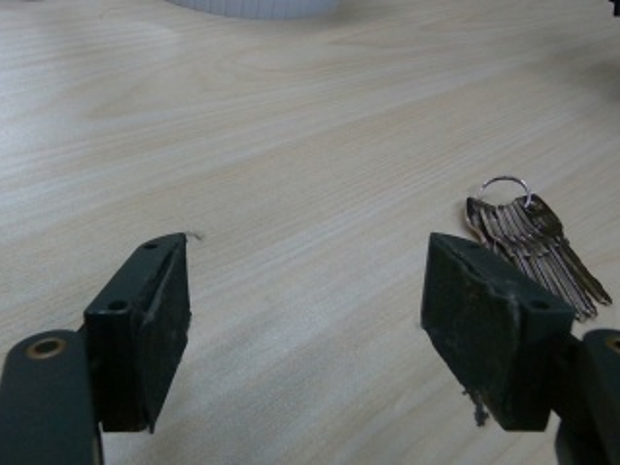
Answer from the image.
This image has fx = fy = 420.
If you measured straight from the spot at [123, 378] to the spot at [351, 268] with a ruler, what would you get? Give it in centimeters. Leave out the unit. 10.2
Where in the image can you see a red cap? Red cap not visible
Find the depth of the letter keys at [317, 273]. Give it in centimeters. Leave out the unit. Not in this picture
